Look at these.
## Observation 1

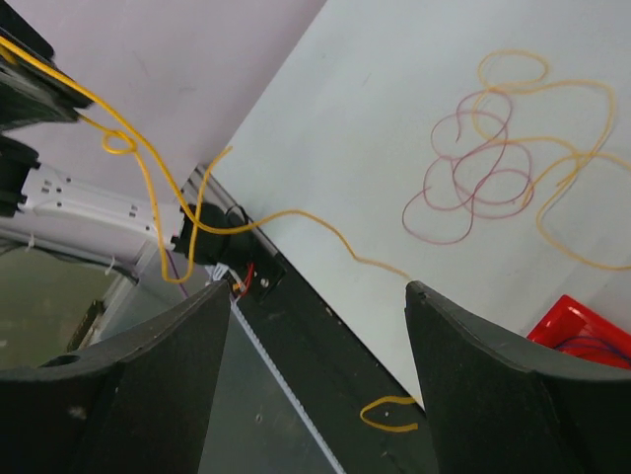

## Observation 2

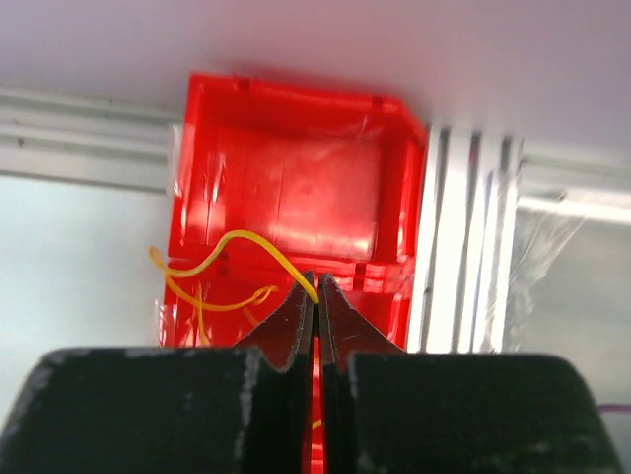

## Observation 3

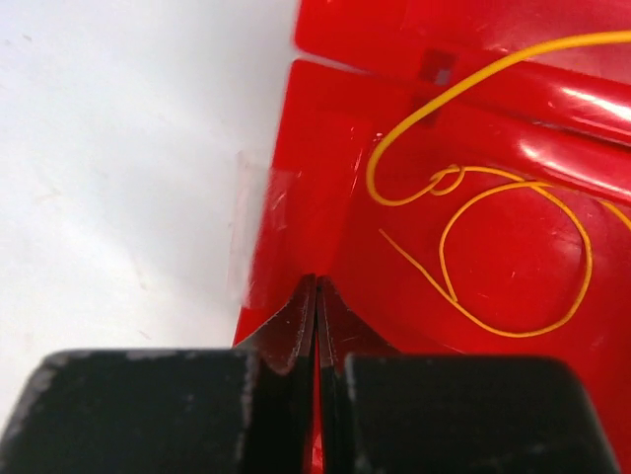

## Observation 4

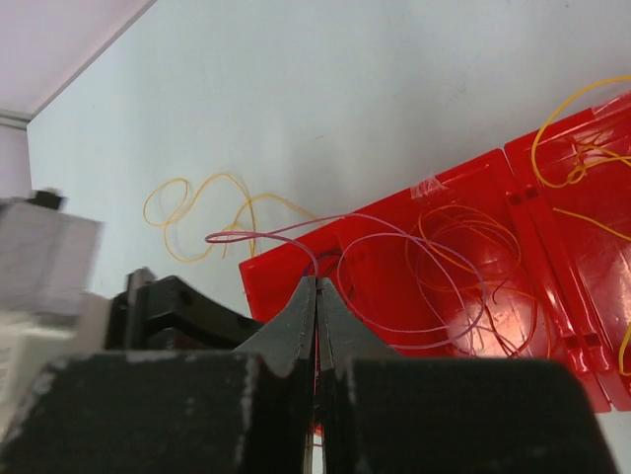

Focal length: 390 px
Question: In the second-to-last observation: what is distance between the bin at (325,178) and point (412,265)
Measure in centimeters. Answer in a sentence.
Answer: Measured point to point, the bin at (325,178) and point (412,265) are 5.8 cm apart.

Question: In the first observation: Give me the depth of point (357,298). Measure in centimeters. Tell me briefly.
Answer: From the lens, point (357,298) is about 52.7 cm away.

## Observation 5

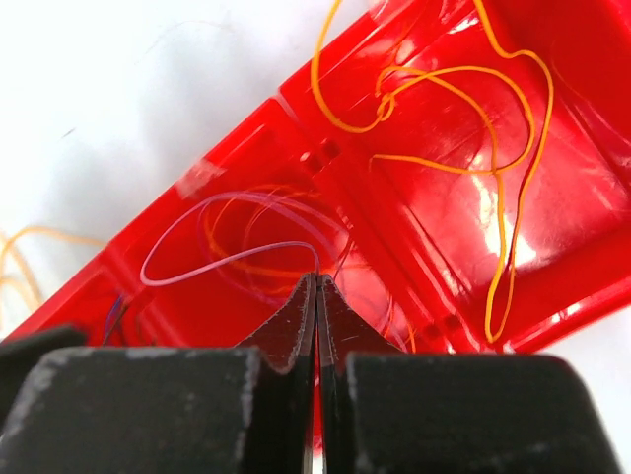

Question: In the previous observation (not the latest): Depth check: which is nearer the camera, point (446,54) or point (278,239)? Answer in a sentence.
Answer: Between point (446,54) and point (278,239), the one closer to the camera is point (446,54).

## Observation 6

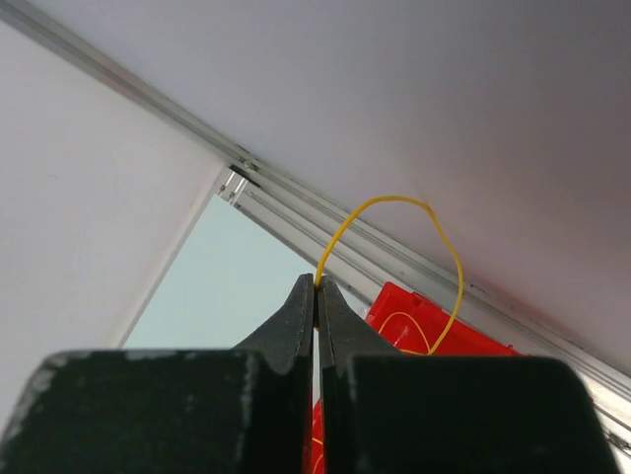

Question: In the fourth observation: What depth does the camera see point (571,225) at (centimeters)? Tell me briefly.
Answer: The depth at point (571,225) is 28.2 cm.

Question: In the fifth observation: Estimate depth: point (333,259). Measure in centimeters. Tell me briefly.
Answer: From the lens, point (333,259) is about 24.9 cm away.

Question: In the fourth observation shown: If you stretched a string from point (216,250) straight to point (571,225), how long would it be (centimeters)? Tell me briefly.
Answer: Going straight from point (216,250) to point (571,225) covers 38.6 cm.

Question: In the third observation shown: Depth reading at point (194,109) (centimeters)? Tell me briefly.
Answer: The distance from the camera to point (194,109) is 19.5 cm.

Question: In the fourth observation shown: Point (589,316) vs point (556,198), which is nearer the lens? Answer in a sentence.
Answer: In the depth comparison of point (589,316) and point (556,198), the closer one is point (589,316).

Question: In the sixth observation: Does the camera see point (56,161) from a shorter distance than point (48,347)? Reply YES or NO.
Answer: YES.

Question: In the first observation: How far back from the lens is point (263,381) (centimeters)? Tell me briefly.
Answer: The depth of point (263,381) is 57.5 cm.

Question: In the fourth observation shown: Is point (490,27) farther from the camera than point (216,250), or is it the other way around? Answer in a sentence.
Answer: Of point (490,27) and point (216,250), the more distant from the viewpoint is point (216,250).

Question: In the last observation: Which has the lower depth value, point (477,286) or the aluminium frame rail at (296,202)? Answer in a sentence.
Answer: Out of point (477,286) and the aluminium frame rail at (296,202), closest to the camera is point (477,286).

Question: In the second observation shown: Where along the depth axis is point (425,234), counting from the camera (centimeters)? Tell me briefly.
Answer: The depth of point (425,234) is 34.4 cm.

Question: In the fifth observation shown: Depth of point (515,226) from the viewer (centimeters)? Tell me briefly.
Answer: The camera is separated from point (515,226) by 21.9 cm.

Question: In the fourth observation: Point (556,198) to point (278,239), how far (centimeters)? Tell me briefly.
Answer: The distance from point (556,198) to point (278,239) is 27.0 cm.

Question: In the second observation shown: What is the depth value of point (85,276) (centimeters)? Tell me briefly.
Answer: Point (85,276) lies at roughly 30.8 cm from the camera.

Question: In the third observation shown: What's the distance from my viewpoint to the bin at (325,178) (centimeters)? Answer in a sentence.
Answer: Measured from the camera, the bin at (325,178) is 17.3 cm away.

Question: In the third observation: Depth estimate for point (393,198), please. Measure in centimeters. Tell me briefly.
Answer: The depth at point (393,198) is 17.8 cm.

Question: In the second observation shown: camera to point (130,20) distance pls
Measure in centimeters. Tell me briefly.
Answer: The camera is separated from point (130,20) by 20.7 cm.

